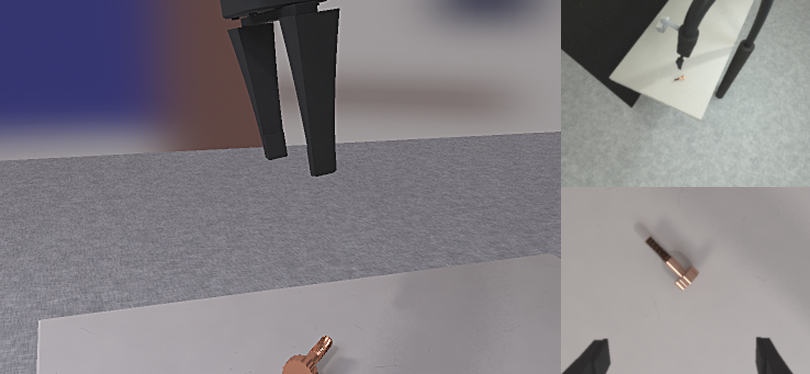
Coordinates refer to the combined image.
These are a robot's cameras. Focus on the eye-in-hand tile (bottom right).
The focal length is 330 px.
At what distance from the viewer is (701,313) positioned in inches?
13.07

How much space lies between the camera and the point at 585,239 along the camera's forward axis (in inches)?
12.44

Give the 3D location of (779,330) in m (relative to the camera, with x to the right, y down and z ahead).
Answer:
(0.095, 0.050, 0.336)

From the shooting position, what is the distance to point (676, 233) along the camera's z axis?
31.5cm

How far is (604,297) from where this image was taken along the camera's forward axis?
0.328m

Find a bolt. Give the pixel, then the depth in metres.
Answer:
(674,265), 0.304 metres

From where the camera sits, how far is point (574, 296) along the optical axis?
0.328 metres

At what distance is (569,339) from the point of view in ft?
1.106

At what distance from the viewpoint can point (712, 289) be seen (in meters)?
0.327

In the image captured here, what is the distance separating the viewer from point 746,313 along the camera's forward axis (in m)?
0.332

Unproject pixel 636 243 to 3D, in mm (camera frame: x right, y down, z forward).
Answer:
(-46, -35, 317)
